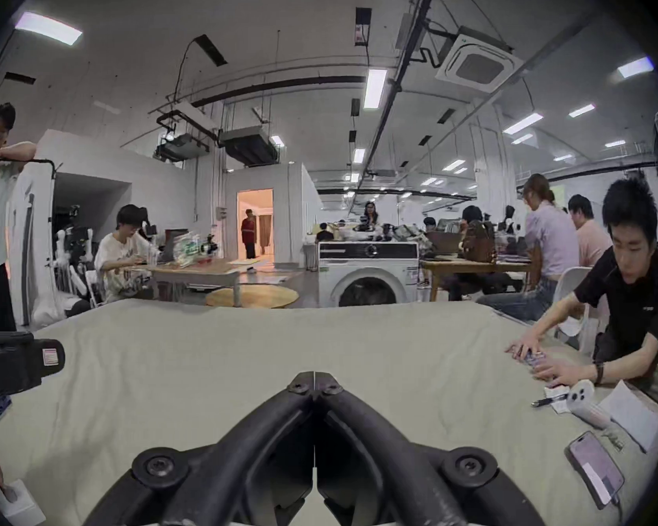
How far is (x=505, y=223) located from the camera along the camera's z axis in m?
3.23

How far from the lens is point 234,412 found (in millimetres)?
306

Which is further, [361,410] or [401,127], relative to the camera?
[401,127]

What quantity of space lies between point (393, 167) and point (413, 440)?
28.430ft

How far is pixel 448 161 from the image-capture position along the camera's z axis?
6.64 m

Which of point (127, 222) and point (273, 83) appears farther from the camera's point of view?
point (273, 83)

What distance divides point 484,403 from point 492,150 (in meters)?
7.33

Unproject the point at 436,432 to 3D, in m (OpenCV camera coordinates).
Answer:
(0.176, 0.261, 0.258)

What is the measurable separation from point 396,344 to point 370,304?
2.473ft

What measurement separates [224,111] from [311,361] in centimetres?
701.5

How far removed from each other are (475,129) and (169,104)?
26.503 ft

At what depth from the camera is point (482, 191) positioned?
5.41 metres

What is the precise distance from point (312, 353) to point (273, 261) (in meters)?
6.02

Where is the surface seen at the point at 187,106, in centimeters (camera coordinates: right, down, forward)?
(-244.2, -285.9, 281.8)

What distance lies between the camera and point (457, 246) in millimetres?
1584

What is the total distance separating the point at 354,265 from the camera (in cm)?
126.7

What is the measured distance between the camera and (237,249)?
20.257 feet

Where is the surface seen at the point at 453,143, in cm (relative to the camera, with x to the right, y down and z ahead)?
(417.2, -401.4, 608.8)

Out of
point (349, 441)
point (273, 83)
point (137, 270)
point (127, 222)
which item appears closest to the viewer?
point (349, 441)

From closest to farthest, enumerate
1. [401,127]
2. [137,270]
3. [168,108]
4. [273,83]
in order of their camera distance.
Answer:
[137,270] → [273,83] → [168,108] → [401,127]

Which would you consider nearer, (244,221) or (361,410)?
(361,410)

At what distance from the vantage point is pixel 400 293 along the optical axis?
1292mm

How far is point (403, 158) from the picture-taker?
7520 mm
